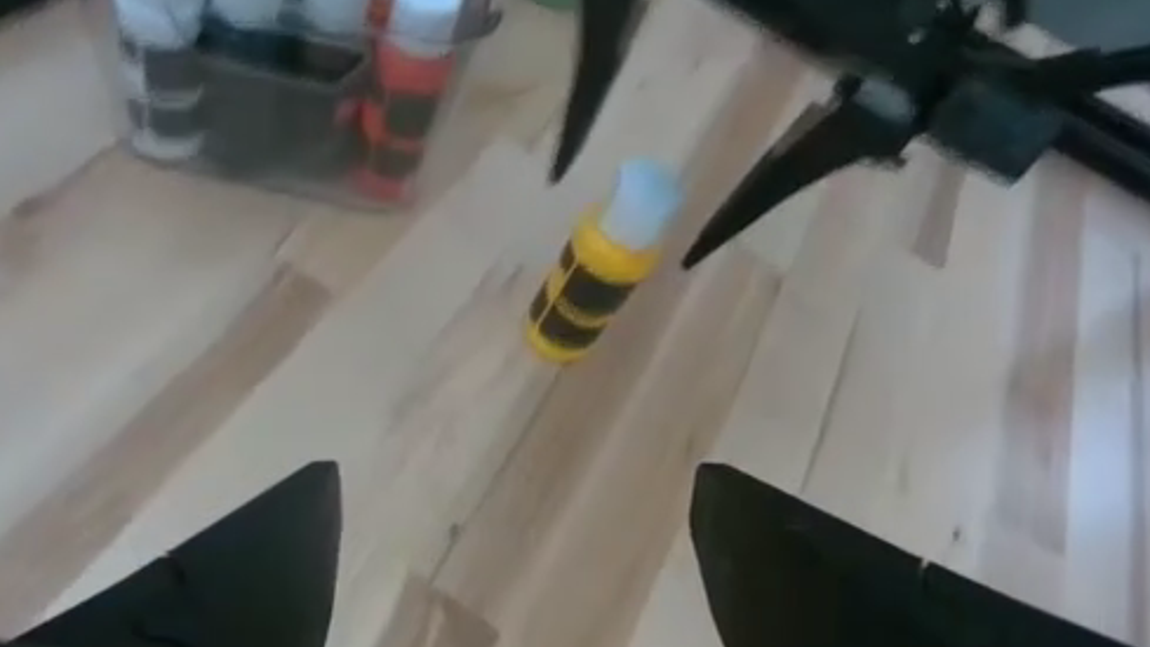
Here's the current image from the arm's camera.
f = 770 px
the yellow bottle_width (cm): 3.0
